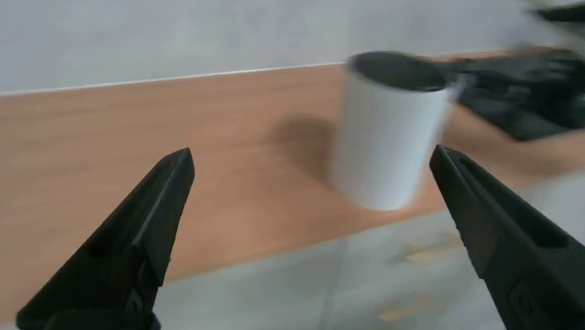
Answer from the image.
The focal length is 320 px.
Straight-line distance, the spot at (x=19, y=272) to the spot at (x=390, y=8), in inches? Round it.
roughly 40 inches
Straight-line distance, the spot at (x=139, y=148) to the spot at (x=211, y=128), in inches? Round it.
roughly 5 inches
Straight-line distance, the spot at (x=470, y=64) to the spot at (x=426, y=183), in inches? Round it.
roughly 29 inches
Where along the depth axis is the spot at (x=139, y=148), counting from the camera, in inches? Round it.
roughly 22 inches
